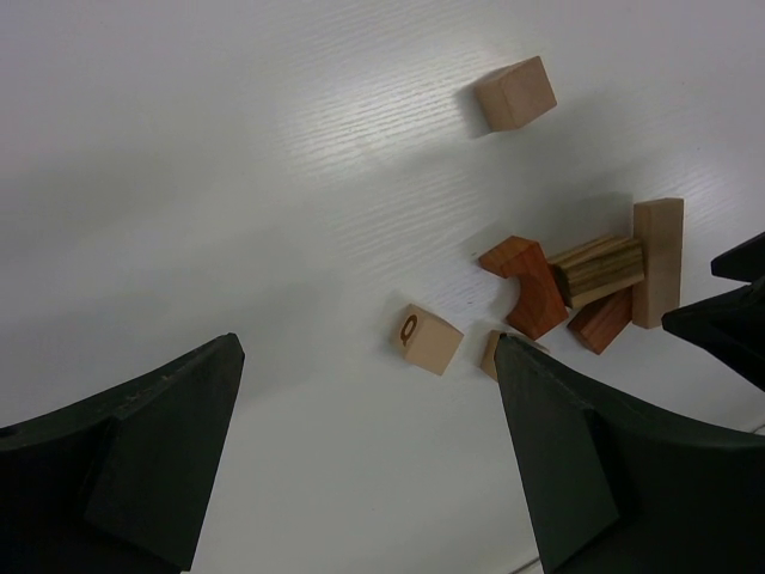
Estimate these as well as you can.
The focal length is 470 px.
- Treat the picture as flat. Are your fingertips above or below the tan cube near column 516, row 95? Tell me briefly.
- The fingertips appear below the tan cube near column 516, row 95 in the picture.
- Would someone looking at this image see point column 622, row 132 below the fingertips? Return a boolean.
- False.
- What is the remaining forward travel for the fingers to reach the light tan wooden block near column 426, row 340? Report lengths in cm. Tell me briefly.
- 7.5 cm more.
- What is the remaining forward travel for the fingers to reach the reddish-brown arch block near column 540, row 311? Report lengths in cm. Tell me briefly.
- 10.1 cm more.
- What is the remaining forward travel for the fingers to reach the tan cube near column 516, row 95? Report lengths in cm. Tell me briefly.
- 16.8 cm more.
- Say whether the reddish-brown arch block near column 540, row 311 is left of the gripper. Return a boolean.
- false
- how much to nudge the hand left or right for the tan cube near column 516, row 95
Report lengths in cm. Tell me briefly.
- 8.1 cm to the right to line up with the tan cube near column 516, row 95.
